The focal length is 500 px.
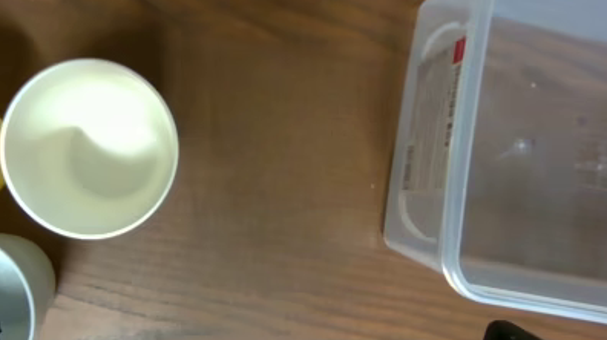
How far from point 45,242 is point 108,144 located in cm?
6.9

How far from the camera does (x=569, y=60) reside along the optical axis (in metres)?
0.36

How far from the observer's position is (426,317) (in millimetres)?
333

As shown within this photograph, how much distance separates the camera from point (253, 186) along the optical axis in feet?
1.00

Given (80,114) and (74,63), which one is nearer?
(74,63)

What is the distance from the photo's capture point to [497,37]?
13.85 inches

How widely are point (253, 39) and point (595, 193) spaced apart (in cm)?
25.4

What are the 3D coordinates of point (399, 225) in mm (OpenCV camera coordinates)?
(55, 33, 306)

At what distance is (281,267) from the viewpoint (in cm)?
30.9

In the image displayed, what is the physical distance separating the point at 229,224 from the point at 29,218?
11.8 cm

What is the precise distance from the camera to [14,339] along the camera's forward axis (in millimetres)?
259

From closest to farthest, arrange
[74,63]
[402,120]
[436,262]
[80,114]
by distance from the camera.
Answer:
[74,63] → [436,262] → [80,114] → [402,120]

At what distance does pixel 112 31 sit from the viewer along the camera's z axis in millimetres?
287

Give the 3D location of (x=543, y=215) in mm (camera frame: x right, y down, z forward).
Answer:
(158, 30, 356)

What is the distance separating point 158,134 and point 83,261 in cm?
9.8

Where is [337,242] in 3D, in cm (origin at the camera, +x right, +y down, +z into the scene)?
(2.0, 4.6, 31.9)

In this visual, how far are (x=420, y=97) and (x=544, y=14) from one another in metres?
0.11

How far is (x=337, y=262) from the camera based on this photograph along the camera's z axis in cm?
31.9

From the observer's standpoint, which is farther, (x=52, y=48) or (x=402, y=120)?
(x=402, y=120)

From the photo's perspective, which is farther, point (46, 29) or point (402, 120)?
point (402, 120)

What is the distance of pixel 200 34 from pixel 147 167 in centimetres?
8.8

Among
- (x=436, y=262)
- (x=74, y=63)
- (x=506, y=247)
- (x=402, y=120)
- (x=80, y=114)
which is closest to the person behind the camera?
(x=74, y=63)

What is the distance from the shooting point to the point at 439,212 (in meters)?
0.24
